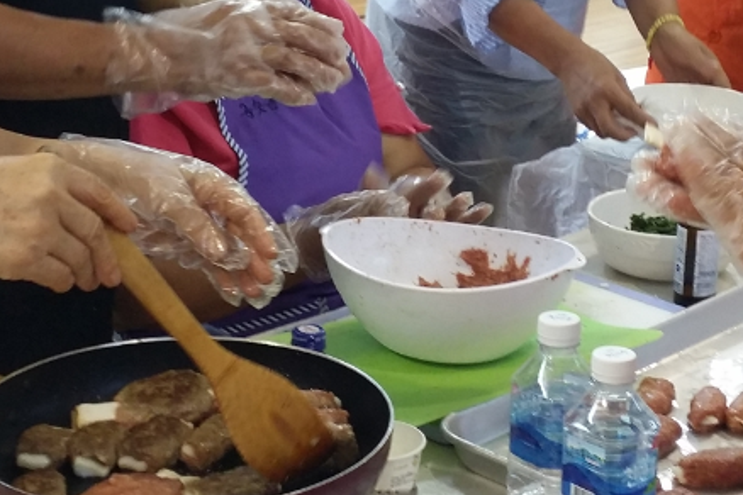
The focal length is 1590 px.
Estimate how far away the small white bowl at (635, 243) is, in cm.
221.9
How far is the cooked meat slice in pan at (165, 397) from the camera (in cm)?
150.6
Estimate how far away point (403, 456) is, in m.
1.469
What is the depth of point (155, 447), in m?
1.434
